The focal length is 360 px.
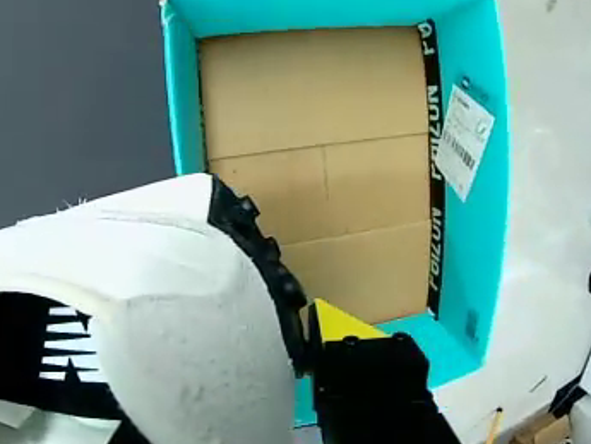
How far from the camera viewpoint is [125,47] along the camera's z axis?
33.9 centimetres

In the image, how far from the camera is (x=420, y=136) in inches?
16.58

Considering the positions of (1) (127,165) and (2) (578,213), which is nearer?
(1) (127,165)

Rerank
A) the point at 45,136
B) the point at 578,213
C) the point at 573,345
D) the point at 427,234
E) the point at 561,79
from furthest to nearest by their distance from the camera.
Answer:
1. the point at 573,345
2. the point at 578,213
3. the point at 561,79
4. the point at 427,234
5. the point at 45,136

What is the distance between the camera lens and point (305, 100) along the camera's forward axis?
0.39 m

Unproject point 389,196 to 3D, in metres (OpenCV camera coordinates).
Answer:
(0.117, -0.030, 0.436)

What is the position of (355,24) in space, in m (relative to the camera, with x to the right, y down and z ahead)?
(0.070, -0.221, 0.360)

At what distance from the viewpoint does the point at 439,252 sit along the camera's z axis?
440 millimetres

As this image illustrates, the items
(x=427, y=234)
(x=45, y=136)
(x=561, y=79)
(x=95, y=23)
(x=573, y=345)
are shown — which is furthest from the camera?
(x=573, y=345)

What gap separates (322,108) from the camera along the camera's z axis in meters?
0.39

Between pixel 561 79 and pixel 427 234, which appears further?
pixel 561 79

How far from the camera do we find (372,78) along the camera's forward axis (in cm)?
38.9

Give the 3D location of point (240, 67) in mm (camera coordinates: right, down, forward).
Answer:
(-60, -167, 363)

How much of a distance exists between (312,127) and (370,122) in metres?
0.07

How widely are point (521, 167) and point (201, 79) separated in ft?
4.97

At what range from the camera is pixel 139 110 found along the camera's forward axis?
1.191ft

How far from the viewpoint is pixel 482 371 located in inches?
66.53

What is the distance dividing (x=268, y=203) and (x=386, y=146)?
0.16 m

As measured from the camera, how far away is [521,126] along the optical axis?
1.32m

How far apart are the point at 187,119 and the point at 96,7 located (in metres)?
0.22

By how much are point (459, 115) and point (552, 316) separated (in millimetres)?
2057

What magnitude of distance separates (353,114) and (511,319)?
5.774 ft

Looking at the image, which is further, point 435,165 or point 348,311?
point 348,311
